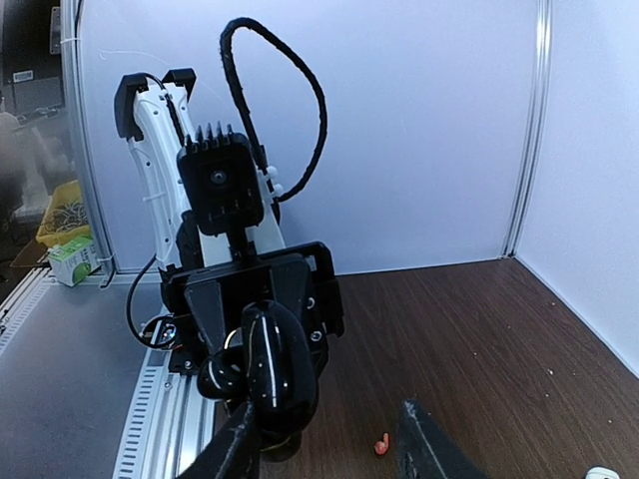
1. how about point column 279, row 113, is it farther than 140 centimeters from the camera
no
